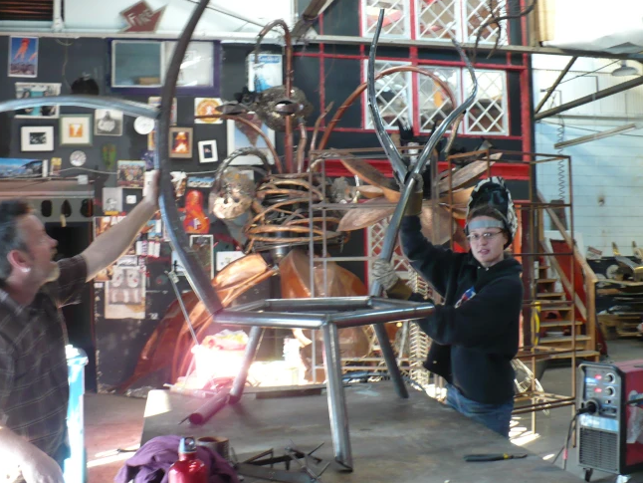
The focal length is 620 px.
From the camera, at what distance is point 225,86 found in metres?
7.35

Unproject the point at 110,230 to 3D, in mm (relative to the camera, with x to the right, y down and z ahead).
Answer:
(-762, -40, 2216)

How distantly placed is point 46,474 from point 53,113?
21.1 feet

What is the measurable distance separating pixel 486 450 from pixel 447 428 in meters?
0.22

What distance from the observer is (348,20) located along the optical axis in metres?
7.90

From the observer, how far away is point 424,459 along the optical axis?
1.54 m

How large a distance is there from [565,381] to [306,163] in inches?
162

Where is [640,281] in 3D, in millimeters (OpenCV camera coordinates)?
(5468, 683, 10734)

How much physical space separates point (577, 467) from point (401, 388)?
9.39 feet

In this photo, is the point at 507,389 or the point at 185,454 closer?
the point at 185,454

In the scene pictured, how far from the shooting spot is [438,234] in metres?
4.82

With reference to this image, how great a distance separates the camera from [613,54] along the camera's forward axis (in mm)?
7637

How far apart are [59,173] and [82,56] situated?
1415 mm

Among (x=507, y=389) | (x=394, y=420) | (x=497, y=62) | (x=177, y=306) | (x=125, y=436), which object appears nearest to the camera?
(x=394, y=420)

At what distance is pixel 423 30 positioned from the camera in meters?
8.12

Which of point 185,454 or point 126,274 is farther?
point 126,274

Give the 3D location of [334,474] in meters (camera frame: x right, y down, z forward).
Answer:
(0.03, 0.54, 1.44)

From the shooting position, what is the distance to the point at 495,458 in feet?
4.98

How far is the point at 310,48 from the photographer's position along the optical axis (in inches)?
303

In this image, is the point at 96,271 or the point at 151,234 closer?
the point at 96,271

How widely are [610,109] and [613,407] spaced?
9.59 metres

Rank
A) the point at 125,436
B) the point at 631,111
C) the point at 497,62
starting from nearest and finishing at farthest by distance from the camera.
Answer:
1. the point at 125,436
2. the point at 497,62
3. the point at 631,111

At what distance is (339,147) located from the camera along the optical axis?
25.2 ft
